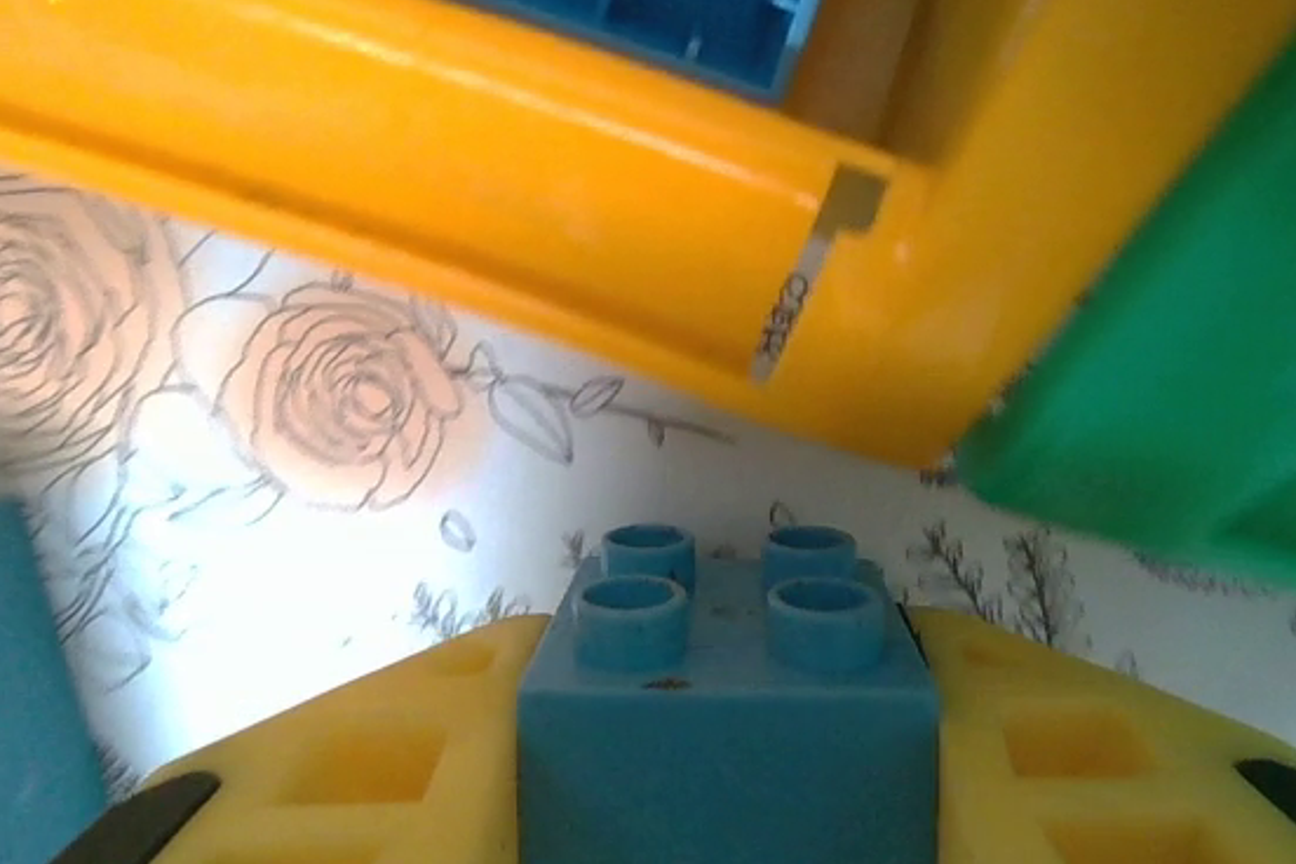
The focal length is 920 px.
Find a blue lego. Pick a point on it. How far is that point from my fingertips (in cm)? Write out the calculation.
Where the fingertips would meet: at (722, 663), depth ≈ 9.3 cm
Blue lego: at (738, 726), depth ≈ 6.5 cm
Ahead = object depth − fingertip depth = 6.5 − 9.3 = -2.8 cm
Right of the fingertips ≈ 0.1 cm
Down from the fingertips ≈ -0.6 cm
Straight-line distance = √(ahead² + right² + down²) = √((-2.8)² + 0.1² + (-0.6)²) = 2.9 cm
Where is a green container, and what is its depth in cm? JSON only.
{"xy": [1238, 409], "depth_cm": 5.3}
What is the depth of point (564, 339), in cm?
7.2
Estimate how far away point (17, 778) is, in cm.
9.9
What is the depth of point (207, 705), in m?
0.108
